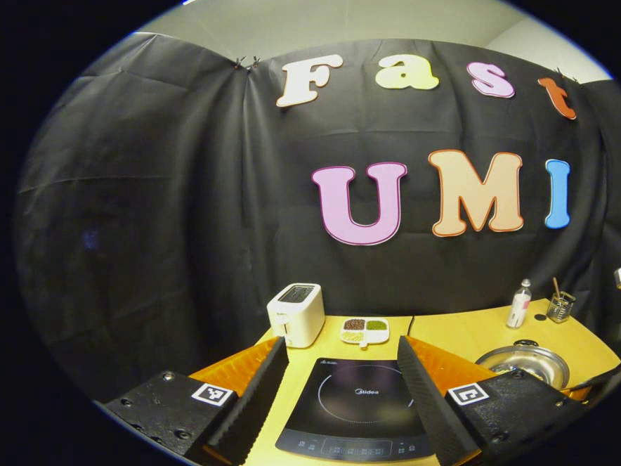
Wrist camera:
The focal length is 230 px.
distance from camera to point (398, 244), in m?

0.68

Point (174, 308) and point (195, 105): distance, in m?

0.74

How far back from the lens is point (513, 248), in m?

0.53

Tell me the distance from the camera to point (195, 105). In m, please.

0.58

Please report the distance between the lens and point (404, 164). In m, please.

0.62

Compute the depth of point (174, 308) in camera coordinates. In m, please.

0.55

